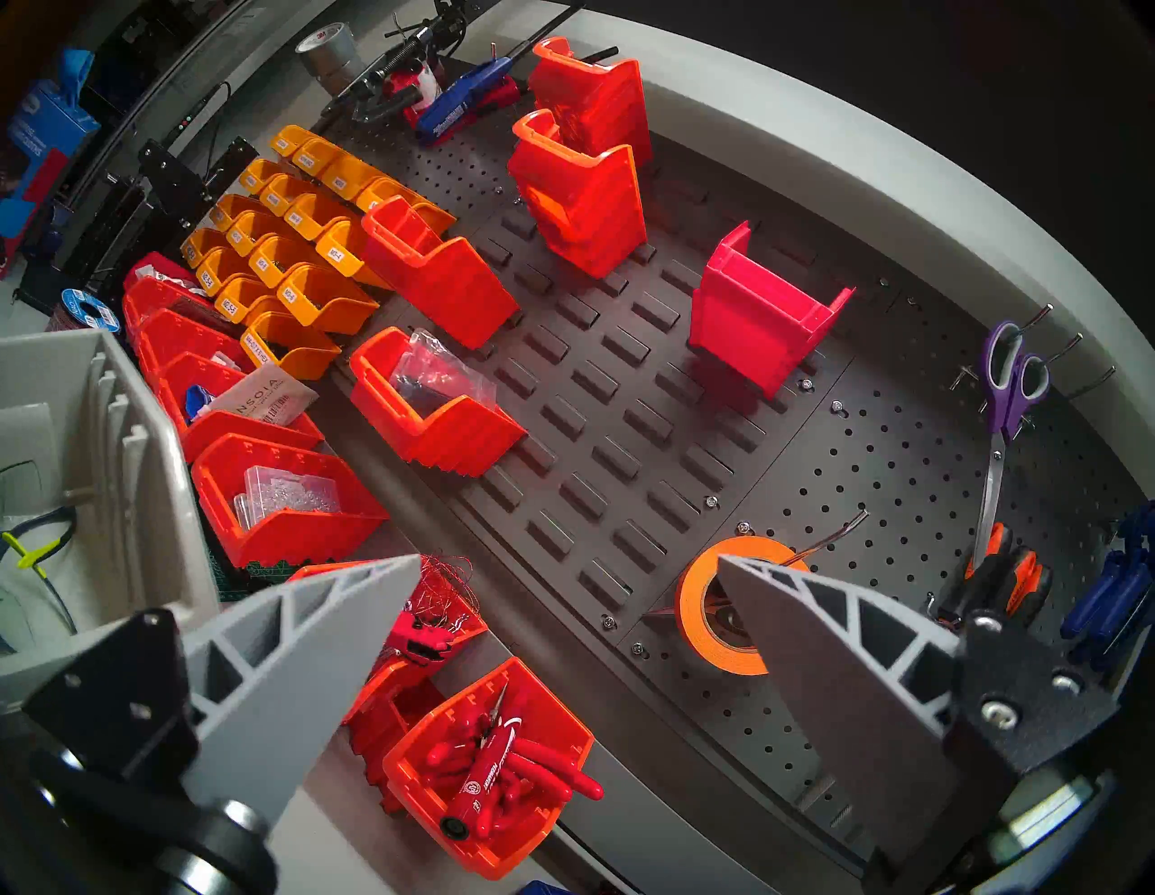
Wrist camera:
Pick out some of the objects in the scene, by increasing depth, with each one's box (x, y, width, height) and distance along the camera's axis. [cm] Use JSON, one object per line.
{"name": "red plastic bin", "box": [689, 221, 166, 176], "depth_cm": 33.3}
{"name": "red plastic bin", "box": [192, 434, 196, 134], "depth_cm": 35.9}
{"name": "red plastic bin", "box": [383, 657, 211, 223], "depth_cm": 37.2}
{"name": "red plastic bin", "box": [351, 328, 175, 148], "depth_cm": 37.8}
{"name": "red plastic bin", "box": [508, 110, 139, 169], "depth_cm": 38.3}
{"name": "clear plastic bag", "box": [389, 329, 108, 88], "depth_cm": 38.7}
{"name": "red plastic bin", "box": [529, 37, 123, 129], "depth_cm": 39.8}
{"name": "red plastic bin", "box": [362, 195, 156, 154], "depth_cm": 39.8}
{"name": "red plastic bin", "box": [154, 352, 169, 111], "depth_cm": 40.0}
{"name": "red plastic bin", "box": [136, 309, 119, 83], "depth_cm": 43.8}
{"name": "yellow plastic bin", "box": [240, 312, 100, 69], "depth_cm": 50.2}
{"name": "yellow plastic bin", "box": [316, 220, 77, 70], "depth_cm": 52.8}
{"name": "yellow plastic bin", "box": [277, 264, 102, 71], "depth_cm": 54.5}
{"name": "yellow plastic bin", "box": [248, 234, 67, 55], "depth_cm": 56.1}
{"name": "yellow plastic bin", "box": [284, 194, 69, 47], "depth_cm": 56.1}
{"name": "yellow plastic bin", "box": [292, 136, 51, 41], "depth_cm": 57.0}
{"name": "yellow plastic bin", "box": [259, 174, 59, 43], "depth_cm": 58.6}
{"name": "yellow plastic bin", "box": [180, 228, 47, 42], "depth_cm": 58.7}
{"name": "yellow plastic bin", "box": [208, 194, 55, 38], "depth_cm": 59.2}
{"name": "yellow plastic bin", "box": [270, 125, 44, 34], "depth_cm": 59.5}

